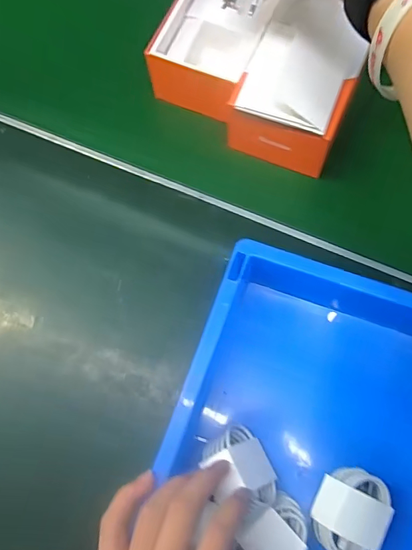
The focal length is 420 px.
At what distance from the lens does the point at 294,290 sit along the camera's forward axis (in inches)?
14.27

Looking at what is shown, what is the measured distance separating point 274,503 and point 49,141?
0.401 m

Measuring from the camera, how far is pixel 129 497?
256mm

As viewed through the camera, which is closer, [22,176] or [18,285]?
[18,285]

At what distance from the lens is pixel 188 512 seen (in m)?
0.240

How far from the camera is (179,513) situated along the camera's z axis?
0.239 m

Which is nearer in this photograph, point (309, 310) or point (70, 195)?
point (309, 310)

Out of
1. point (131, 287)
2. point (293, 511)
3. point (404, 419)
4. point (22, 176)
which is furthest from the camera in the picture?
point (22, 176)

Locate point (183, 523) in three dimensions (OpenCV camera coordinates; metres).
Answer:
(-0.014, 0.150, 0.236)

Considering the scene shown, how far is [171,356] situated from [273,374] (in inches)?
3.67

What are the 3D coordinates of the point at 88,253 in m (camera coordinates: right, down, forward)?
(-0.110, -0.018, 0.412)

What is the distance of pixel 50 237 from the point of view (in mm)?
419

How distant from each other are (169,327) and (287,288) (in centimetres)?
11.2

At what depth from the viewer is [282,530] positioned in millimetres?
281

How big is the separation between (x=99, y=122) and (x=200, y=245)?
4.890ft

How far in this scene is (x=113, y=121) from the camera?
1.734 m

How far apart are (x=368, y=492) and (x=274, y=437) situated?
9.1 cm

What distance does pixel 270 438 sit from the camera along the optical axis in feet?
1.157

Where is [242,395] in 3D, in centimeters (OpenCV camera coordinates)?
(3.3, 10.8, 36.0)

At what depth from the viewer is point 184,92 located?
1.479 ft

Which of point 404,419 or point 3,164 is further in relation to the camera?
point 3,164

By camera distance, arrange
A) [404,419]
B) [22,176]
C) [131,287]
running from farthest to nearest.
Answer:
[22,176], [131,287], [404,419]

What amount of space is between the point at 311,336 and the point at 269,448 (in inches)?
4.21
